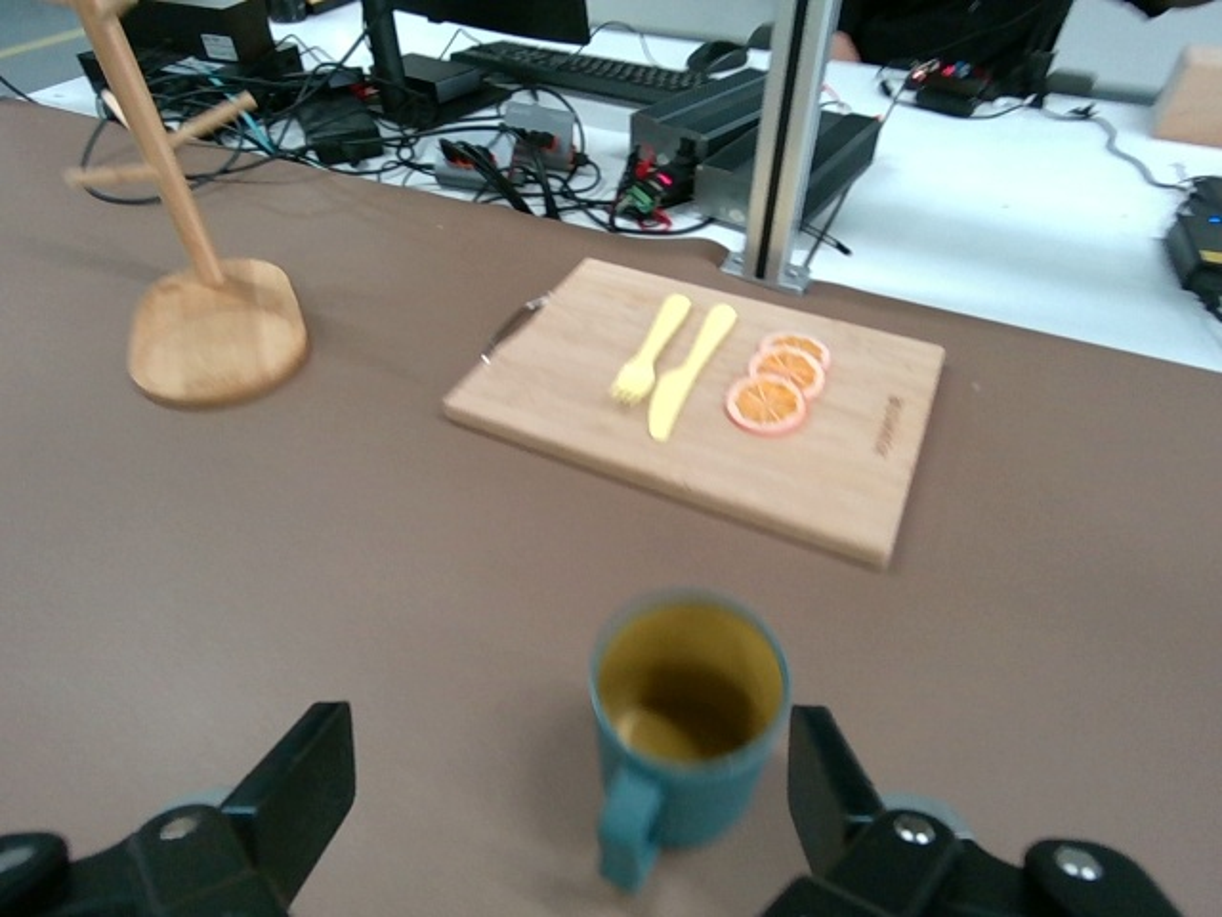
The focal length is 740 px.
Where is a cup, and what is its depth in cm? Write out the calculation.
Pixel: (690, 673)
Edges: (684, 590), (698, 844)
Size in pixels = sqrt((698 - 684)^2 + (844 - 590)^2) = 254 px
Actual size ≈ 11.3 cm
Distance = focal length * actual size / size in pixels = 740 * 11.3 / 254 = 32.9 cm
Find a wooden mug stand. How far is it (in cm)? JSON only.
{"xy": [218, 329], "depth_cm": 63.0}
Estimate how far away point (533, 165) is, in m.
0.86
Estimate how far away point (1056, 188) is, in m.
0.87
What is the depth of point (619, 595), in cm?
44.7
